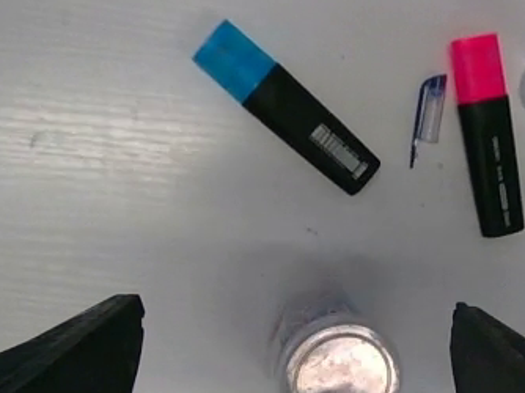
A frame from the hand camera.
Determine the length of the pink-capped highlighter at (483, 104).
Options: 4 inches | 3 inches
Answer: 4 inches
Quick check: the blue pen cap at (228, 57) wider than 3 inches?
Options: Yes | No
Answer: No
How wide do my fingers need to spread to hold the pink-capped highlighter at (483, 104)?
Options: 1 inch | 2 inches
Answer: 1 inch
